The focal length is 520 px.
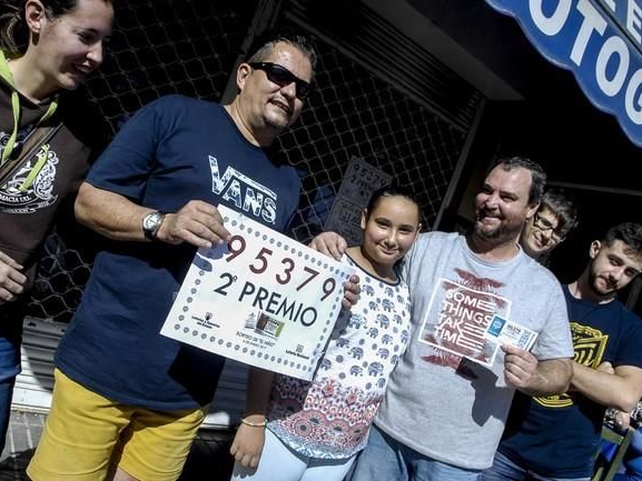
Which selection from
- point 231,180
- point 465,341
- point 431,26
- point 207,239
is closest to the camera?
point 207,239

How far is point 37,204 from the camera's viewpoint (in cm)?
155

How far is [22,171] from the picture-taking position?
1490 mm

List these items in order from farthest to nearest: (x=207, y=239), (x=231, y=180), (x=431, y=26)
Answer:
1. (x=431, y=26)
2. (x=231, y=180)
3. (x=207, y=239)

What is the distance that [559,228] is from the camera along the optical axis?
2.74 meters

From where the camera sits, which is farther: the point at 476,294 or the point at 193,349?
the point at 476,294

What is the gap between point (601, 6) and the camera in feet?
8.77

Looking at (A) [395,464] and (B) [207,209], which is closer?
(B) [207,209]

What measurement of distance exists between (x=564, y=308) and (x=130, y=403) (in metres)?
1.71

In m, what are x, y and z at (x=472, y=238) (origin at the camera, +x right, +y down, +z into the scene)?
(0.66, -0.01, 2.28)

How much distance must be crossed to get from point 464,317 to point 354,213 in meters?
2.08

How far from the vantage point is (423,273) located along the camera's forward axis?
2.22 meters

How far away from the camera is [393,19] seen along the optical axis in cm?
369

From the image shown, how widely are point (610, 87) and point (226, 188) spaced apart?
7.27ft

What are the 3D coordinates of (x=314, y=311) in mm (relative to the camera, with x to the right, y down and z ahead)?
(-23, 247, 1816)

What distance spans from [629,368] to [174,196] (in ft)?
7.07

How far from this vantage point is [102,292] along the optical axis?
1.64 metres

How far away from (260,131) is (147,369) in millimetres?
868

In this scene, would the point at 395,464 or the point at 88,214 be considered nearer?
the point at 88,214

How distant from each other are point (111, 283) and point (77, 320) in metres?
0.18

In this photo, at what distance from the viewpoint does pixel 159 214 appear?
152 cm

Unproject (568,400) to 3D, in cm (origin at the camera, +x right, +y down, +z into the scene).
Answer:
(117, 76, 249)

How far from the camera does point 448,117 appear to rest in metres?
4.41
